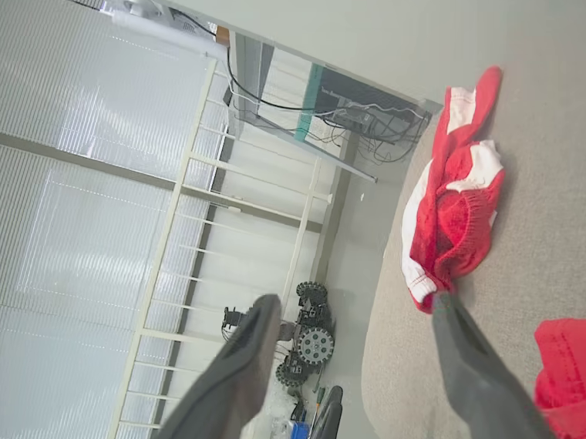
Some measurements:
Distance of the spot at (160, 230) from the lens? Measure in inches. 103.5
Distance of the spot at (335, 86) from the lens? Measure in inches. 65.0
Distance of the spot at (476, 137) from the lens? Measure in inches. 15.8
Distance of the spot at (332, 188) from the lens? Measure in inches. 108.5
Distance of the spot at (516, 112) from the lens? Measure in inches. 13.4
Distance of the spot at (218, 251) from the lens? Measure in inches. 106.5
